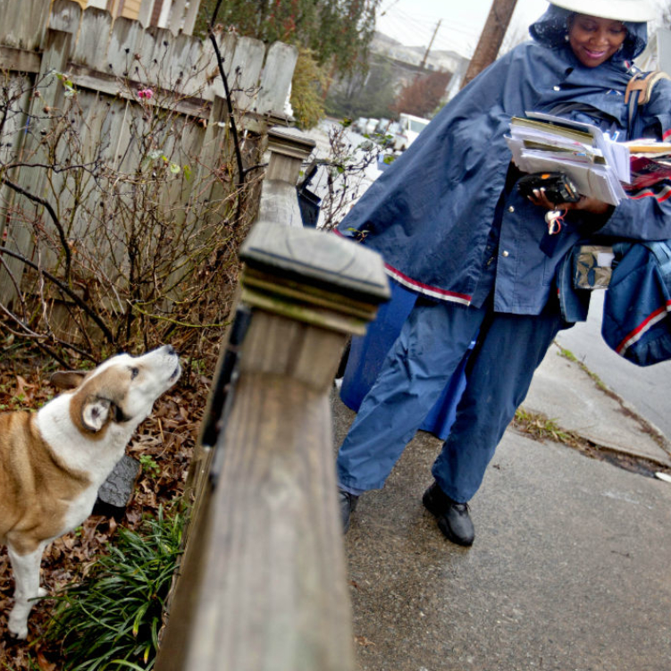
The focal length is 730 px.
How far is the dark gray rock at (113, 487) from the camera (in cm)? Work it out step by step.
Edges: (128, 455), (107, 516)
Physical span ≈ 36.1 cm
Apparent span = √((128 - 107)² + (516 - 455)²) = 65 px
Distance = focal length × physical span / apparent span = 730 × 36.1 / 65 = 405.4 cm
